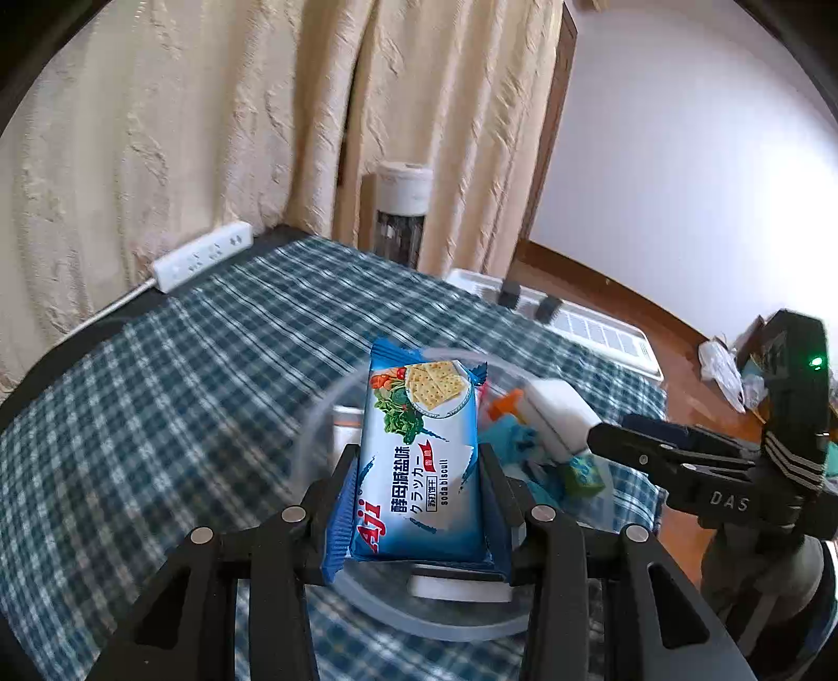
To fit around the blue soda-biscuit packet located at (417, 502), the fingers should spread 4.2cm.
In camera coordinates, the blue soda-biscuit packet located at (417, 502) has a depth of 10.1cm.
